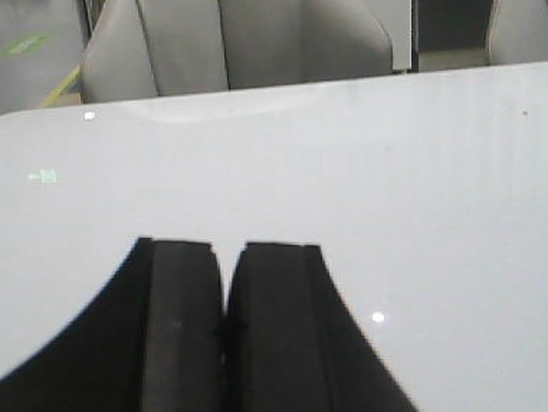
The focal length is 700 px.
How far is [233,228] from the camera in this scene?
0.562 metres

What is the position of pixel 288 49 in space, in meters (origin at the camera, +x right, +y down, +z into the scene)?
(0.024, -0.254, 1.136)

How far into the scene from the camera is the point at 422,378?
1.293ft

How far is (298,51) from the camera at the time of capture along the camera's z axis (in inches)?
44.58

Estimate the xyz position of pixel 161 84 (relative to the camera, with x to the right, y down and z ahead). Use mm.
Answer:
(-182, -197, 1125)

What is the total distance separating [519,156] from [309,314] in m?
0.590

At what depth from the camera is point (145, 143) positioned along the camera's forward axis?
755 mm

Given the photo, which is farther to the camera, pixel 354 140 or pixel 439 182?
pixel 354 140

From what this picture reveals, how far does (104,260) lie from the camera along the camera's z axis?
1.751ft

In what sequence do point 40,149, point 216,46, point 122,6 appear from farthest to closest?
point 216,46
point 122,6
point 40,149

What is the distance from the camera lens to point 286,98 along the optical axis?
0.848m

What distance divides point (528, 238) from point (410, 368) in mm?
168

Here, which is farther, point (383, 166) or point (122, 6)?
point (122, 6)

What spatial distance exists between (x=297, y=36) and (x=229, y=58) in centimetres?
12.2

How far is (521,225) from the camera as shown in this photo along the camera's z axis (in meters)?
0.533

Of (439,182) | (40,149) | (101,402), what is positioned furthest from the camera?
(40,149)

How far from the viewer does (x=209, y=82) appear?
115.8cm

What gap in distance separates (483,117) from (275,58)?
1.594 feet

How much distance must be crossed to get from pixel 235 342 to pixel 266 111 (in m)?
0.729

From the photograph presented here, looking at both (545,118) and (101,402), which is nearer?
(101,402)

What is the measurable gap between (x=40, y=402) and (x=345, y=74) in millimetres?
1055

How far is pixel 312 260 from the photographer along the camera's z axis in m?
0.111

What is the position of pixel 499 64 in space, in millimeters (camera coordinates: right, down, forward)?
(307, -194, 971)
